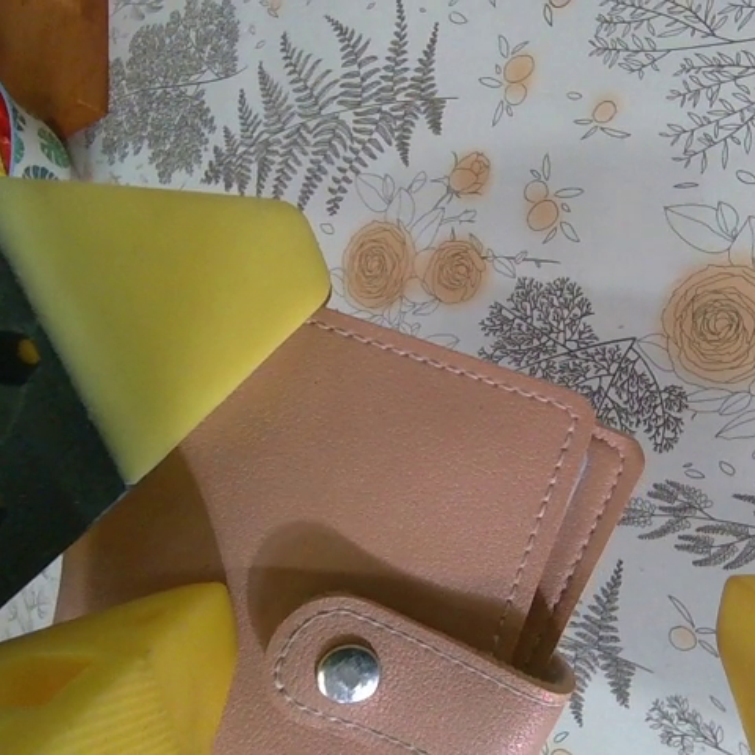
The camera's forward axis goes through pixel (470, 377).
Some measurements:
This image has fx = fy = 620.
- Where does the orange rose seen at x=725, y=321 lie, in millimetres, relative to the point between the gripper's closed fingertips? Use camera axes x forward, y left, z up.
= (105, -82, 54)
- hey, could you tell me where the metal snap stud is compared to the gripper's fingertips? i'd like x, y, z in millimetres, with the camera's axes being x forward, y left, z up.
= (-3, 19, -9)
